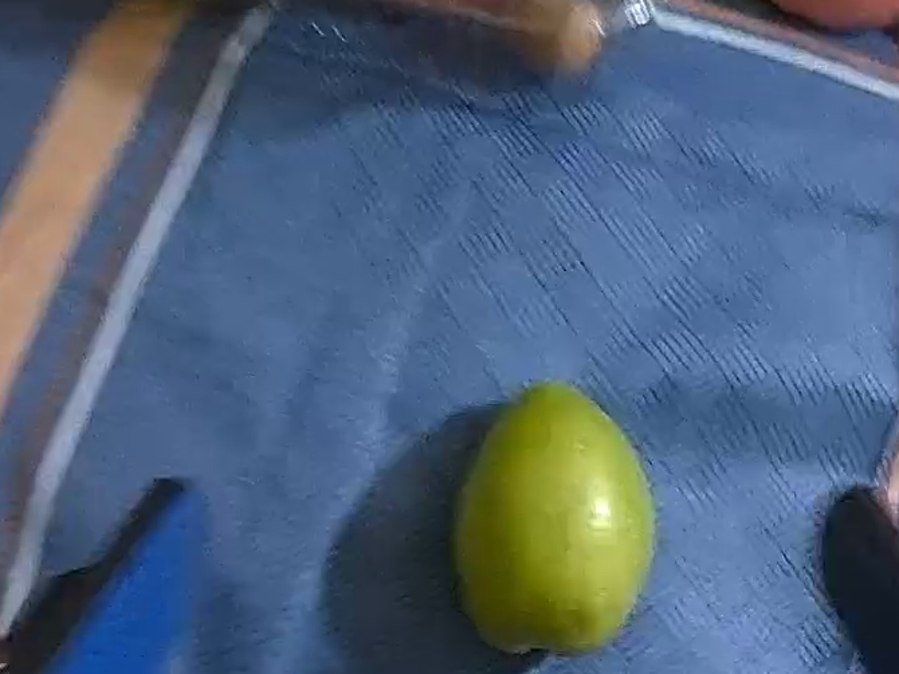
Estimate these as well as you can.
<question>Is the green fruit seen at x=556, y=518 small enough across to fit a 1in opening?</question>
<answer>no</answer>
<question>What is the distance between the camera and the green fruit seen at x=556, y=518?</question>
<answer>That's 13.8cm.</answer>
